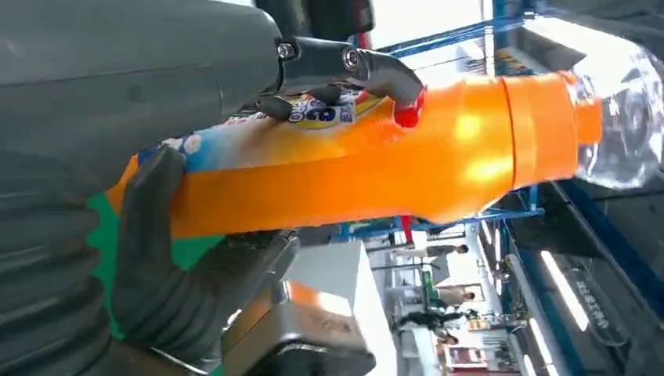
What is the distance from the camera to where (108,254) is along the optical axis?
0.370 m

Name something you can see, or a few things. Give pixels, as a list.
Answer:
- bottle (375,171)
